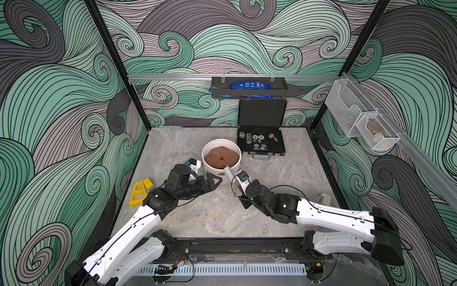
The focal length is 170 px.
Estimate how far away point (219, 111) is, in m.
1.182
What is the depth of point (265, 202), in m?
0.552
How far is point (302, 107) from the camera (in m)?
1.149
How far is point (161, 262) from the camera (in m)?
0.720
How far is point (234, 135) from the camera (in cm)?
118.6
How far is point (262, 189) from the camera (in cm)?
54.3
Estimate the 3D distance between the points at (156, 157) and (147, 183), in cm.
21.3
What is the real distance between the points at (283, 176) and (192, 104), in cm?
72.0
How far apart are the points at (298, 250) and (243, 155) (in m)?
0.542
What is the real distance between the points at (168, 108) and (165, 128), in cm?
15.2
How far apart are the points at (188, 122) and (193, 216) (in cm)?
64.2
